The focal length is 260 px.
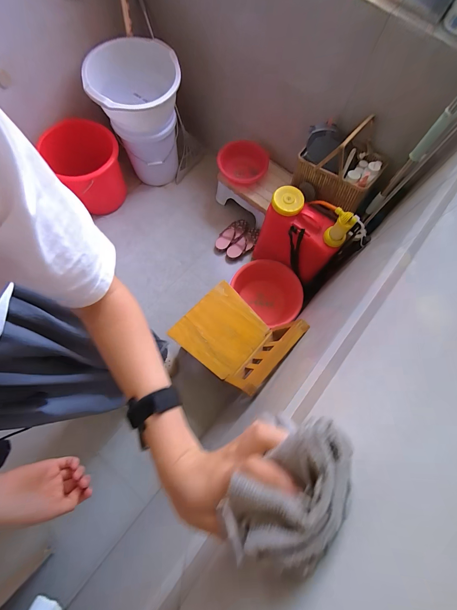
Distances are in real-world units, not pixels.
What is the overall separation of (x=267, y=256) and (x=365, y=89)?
72.9 centimetres

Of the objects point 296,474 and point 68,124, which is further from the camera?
point 68,124

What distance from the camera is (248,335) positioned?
0.98 meters

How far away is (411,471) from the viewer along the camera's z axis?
83.9cm

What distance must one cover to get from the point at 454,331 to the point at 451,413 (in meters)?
0.28

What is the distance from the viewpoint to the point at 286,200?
1.04 meters

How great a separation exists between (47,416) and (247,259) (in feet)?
3.59

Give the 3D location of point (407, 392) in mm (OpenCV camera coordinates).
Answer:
(646, 316, 942)

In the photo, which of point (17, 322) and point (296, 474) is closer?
point (296, 474)

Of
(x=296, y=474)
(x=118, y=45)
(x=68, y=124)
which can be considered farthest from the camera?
(x=68, y=124)

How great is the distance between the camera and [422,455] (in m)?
0.85

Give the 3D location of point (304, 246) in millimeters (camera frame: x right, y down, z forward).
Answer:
(319, -245, 1098)

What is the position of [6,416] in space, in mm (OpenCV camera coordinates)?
(-411, 207, 485)

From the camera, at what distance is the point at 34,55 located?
1.18 meters

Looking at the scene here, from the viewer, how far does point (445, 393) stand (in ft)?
2.90

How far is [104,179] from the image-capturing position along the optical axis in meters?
1.26

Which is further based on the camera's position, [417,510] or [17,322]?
[417,510]

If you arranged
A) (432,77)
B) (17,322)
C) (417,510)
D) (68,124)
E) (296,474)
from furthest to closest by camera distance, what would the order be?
(68,124)
(432,77)
(417,510)
(17,322)
(296,474)

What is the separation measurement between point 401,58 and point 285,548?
129.0 cm

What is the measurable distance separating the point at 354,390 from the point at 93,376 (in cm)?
94.1

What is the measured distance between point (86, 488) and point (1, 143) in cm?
42.7

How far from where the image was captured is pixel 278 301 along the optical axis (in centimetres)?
130.4

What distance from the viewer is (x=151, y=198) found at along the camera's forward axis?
5.107ft
